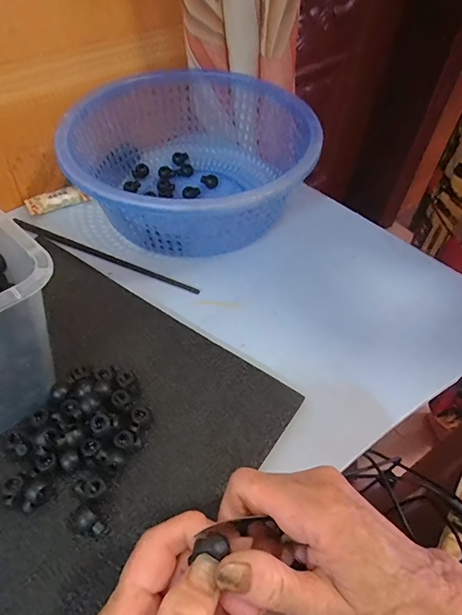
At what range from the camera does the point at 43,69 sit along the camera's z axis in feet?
1.525

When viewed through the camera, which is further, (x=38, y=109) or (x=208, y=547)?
(x=38, y=109)

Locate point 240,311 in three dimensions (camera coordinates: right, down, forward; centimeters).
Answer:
(1.0, 0.4, 43.0)

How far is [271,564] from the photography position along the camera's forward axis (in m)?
0.197

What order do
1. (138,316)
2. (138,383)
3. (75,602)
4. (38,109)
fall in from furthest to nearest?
(38,109)
(138,316)
(138,383)
(75,602)

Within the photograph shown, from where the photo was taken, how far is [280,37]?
50.5 centimetres

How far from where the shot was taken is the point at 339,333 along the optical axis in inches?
16.60

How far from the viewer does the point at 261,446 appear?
328 millimetres

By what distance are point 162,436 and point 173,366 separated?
0.064m

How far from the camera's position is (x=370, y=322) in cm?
43.2

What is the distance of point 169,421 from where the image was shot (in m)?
0.342

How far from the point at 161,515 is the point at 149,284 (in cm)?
23.2

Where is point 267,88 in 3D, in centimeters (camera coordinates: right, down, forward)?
(4.6, -27.3, 52.2)

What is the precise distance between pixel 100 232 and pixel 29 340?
241 millimetres

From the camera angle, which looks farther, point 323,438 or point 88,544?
point 323,438

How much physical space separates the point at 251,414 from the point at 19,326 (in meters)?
0.186

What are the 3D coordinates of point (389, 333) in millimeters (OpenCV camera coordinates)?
(160, 26, 423)

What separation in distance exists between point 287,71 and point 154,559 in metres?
0.544

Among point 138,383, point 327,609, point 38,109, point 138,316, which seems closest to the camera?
point 327,609

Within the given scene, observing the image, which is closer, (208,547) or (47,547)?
(208,547)

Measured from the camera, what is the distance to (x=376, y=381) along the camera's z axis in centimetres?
38.9

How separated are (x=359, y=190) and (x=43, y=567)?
1.828 meters

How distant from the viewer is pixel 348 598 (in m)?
0.195
